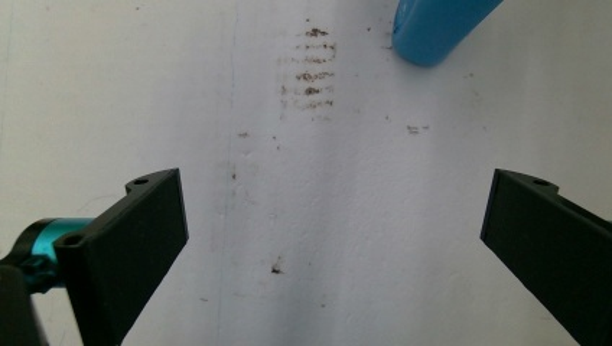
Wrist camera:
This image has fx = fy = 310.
pixel [556, 100] to the scuffed brown stain at [313, 77] straight line = 18.1 centimeters.
pixel [464, 212] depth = 22.8 centimeters.
the scuffed brown stain at [313, 77] z-depth = 23.6 centimeters.
depth diff pixel [365, 30] - pixel [443, 36] = 4.7 centimeters.
pixel [556, 100] camera range = 23.0 centimeters.
pixel [518, 165] camera depth = 22.9 centimeters.
direct distance pixel [316, 39]–pixel [365, 30] = 3.8 centimeters.
viewer distance to pixel [316, 39] = 23.8 centimeters.
